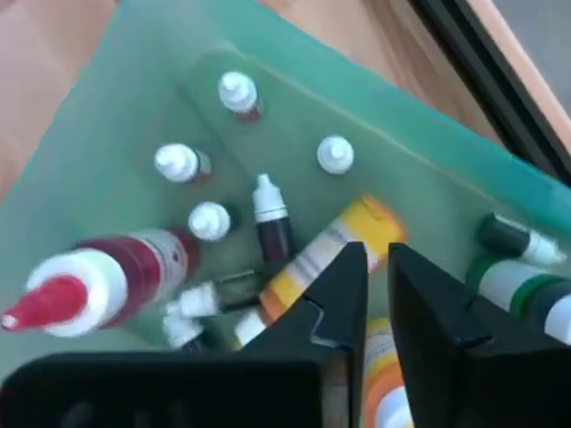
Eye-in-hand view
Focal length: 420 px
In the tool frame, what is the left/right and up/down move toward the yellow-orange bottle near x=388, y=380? 0.7 cm to the right and 7.4 cm down
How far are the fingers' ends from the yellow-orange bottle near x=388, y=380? 8.2 cm
